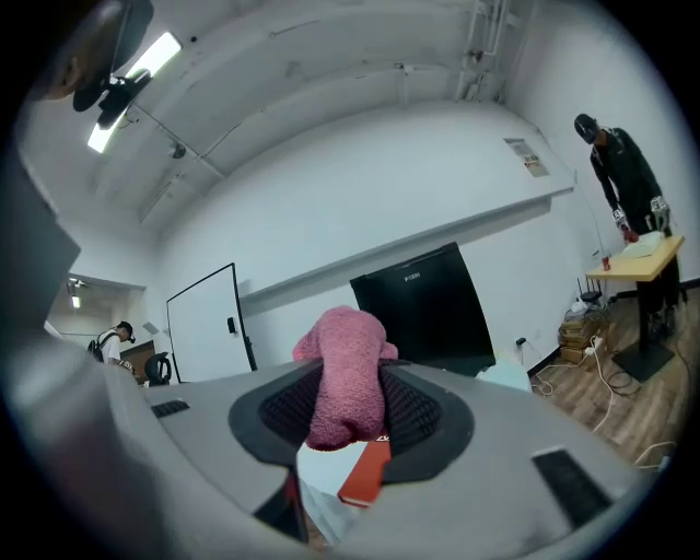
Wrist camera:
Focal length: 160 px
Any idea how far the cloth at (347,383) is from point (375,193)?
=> roughly 1.293 metres
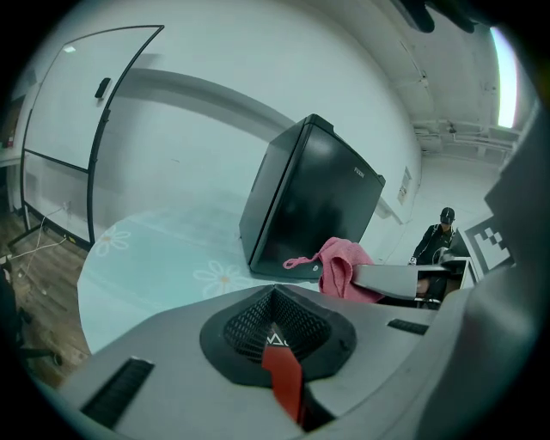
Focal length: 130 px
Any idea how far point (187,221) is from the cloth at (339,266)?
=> roughly 0.605 metres
